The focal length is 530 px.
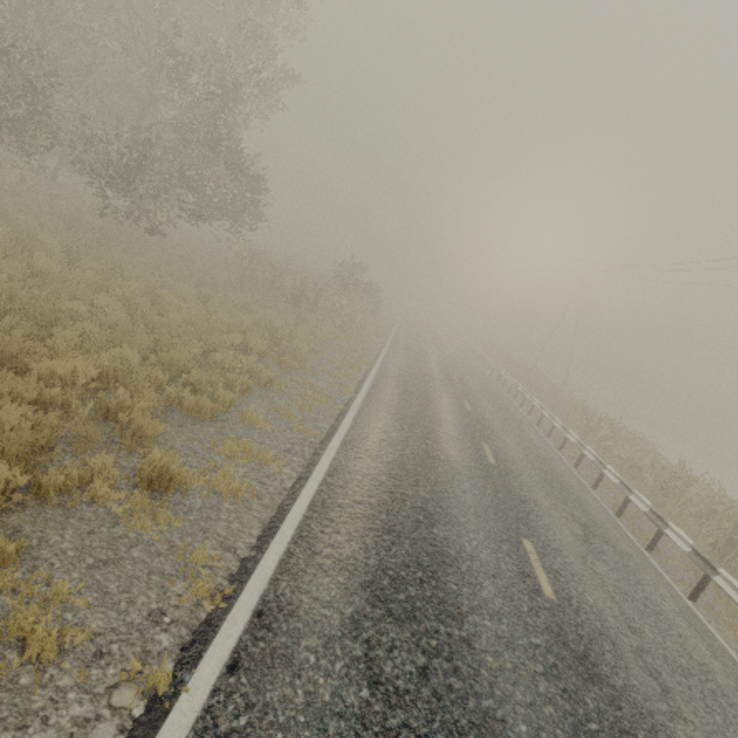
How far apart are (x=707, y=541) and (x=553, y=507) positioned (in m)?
6.79

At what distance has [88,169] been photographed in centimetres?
1868

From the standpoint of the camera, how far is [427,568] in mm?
6753

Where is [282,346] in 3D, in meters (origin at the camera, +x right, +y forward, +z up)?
(-2.66, 15.72, 0.67)

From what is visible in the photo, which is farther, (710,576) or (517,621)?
(710,576)

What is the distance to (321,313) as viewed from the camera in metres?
25.9

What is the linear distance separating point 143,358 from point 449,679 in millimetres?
7645

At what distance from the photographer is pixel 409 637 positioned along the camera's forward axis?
5250 mm

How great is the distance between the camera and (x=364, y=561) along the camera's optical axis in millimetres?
6245

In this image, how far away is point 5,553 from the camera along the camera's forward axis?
3.93m

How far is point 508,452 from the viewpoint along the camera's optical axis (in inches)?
607

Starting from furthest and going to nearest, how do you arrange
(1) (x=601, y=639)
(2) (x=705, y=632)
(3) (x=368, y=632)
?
(2) (x=705, y=632) → (1) (x=601, y=639) → (3) (x=368, y=632)

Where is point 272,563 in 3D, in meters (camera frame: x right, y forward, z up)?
(-1.03, 5.44, -2.04)

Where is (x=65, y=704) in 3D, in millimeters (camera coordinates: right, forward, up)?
(-1977, 3238, -2178)

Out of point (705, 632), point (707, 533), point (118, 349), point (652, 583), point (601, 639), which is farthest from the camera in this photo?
point (707, 533)

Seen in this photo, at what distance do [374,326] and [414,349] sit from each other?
206 inches

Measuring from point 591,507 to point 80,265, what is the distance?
15186mm

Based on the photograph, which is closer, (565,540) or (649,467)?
(565,540)

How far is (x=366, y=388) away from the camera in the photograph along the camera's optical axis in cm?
1558

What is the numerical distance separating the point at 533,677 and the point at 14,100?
2009 cm

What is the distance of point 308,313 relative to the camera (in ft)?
79.4

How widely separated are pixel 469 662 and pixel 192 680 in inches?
111

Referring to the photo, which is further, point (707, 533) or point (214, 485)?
point (707, 533)
